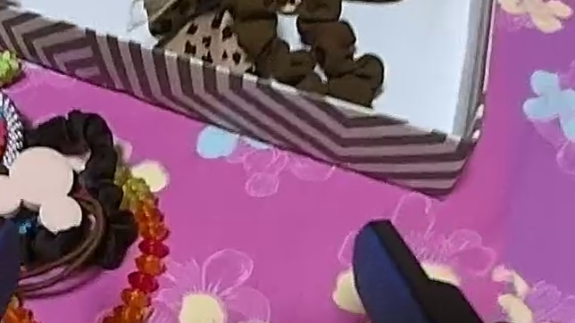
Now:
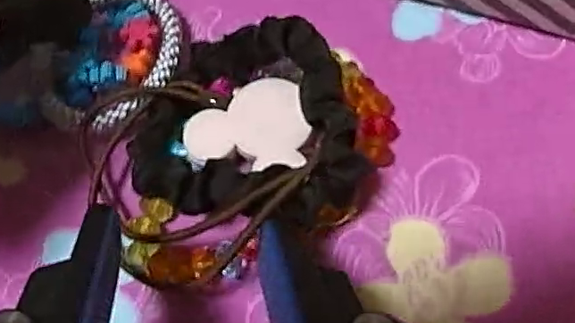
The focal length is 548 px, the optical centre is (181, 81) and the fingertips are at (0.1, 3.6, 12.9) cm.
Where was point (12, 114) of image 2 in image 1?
out of view
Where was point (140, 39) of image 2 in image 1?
out of view
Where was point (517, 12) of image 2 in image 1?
[296, 145]
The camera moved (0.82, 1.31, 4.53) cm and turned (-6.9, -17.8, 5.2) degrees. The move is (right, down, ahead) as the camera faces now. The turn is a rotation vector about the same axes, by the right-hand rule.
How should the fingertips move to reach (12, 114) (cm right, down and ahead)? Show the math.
Same point in image 1: out of view, so can't triangulate
Estimated depth ~ 19.1 cm
Right of the camera ~ -6.1 cm
Down from the camera ~ 1.2 cm
Offset = (right, down, depth) - fingertips = (-6.1, 1.2, 19.1) - (0.1, 3.6, 12.9) = (-6.2, -2.4, 6.2) cm
If I closed now, would that point be between the fingertips? no
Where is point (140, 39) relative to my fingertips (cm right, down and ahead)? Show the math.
Same point in image 1: out of view, so can't triangulate
Estimated depth ~ 17.9 cm
Right of the camera = (x - centre x) * depth / focal length = (140 - 181) * 17.9 / 548 = -1.3 cm
Down from the camera = (y - centre y) * depth / focal length = (39 - 81) * 17.9 / 548 = -1.4 cm
Offset = (right, down, depth) - fingertips = (-1.3, -1.4, 17.9) - (0.1, 3.6, 12.9) = (-1.4, -5.0, 5.0) cm
If I closed now, would that point be between the fingertips? no
